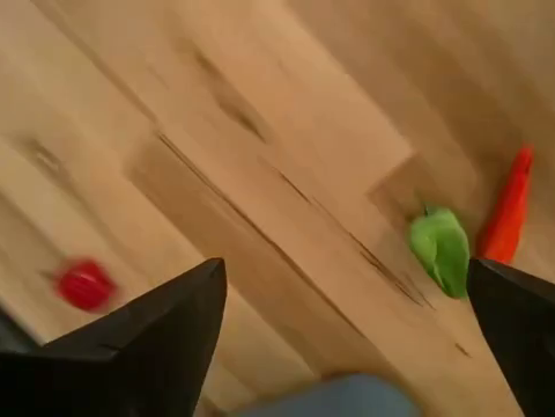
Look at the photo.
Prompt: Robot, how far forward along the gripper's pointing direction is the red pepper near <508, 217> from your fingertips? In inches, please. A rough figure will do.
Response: 2 in.

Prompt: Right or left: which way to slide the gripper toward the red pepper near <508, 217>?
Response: Right.

